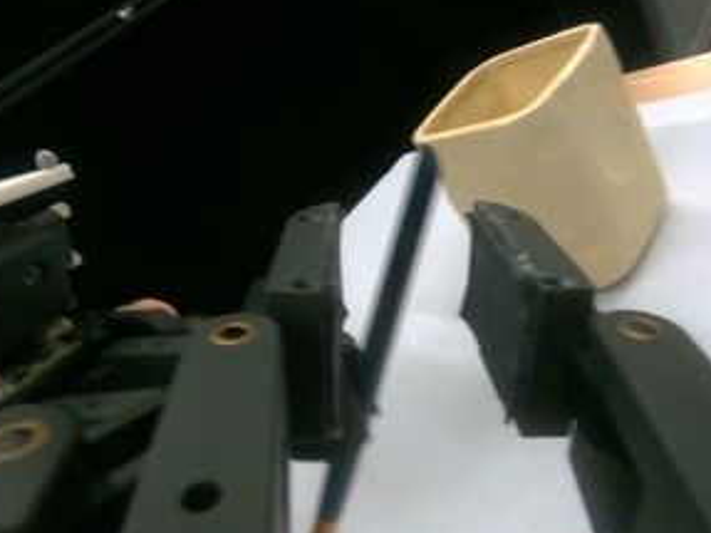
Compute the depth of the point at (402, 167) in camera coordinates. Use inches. 23.1
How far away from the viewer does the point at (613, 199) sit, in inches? 9.9
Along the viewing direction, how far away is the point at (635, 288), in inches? 10.5
